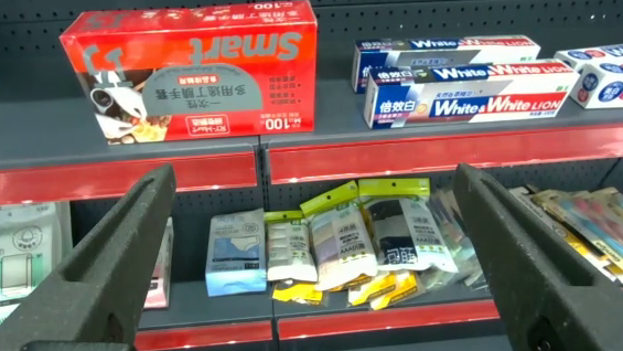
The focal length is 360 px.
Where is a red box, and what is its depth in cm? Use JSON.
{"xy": [199, 73], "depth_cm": 35.5}
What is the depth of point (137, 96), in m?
0.366
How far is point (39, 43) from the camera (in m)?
0.574
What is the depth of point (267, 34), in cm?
33.7
